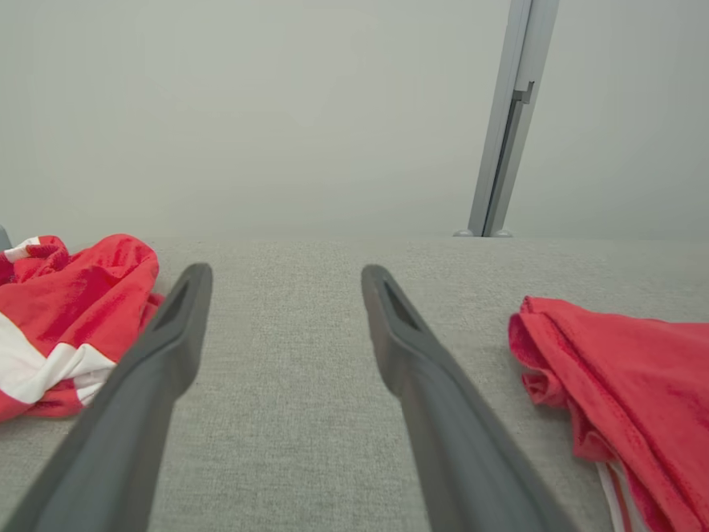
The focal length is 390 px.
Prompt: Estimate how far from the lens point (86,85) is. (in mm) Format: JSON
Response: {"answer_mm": 602}

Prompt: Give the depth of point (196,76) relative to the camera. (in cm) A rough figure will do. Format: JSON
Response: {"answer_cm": 61}

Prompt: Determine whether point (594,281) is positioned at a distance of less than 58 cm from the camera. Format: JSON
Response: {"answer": true}

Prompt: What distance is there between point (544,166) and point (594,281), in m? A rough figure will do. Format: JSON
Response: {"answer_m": 0.41}

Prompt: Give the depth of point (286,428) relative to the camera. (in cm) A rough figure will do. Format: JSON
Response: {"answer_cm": 22}

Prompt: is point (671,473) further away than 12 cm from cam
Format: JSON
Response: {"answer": true}

